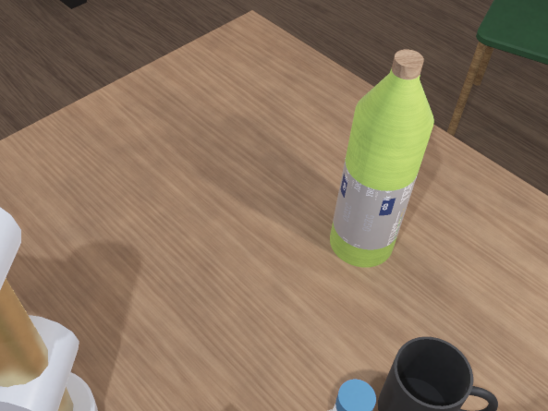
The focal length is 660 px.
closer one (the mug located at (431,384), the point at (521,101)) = The mug located at (431,384).
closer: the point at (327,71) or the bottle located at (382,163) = The bottle located at (382,163).
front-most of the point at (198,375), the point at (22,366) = The point at (22,366).
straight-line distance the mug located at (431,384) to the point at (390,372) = 9.7 cm.
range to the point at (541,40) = 206.3 cm.
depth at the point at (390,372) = 71.6 cm.
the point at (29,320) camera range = 57.7 cm.
